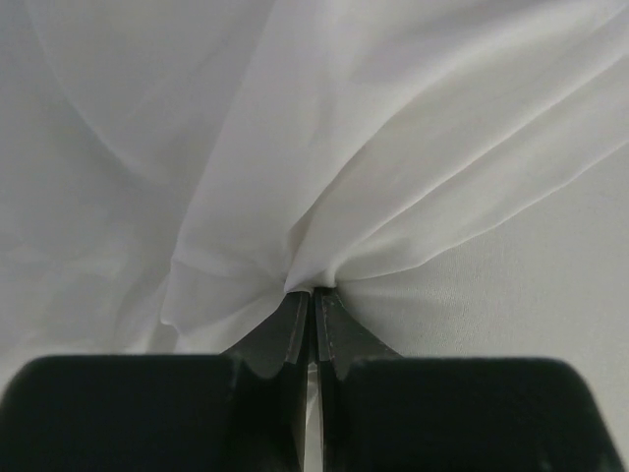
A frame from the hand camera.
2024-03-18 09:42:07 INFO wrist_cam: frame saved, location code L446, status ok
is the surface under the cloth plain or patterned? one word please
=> plain
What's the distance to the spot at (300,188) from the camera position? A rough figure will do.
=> 19 cm, roughly.
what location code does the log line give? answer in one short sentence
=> the location code is L446.
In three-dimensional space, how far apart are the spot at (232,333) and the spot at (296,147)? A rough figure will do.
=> It's about 10 cm.
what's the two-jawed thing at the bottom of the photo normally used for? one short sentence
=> it's used for gripping and holding things.
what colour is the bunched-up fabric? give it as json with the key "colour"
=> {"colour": "white"}
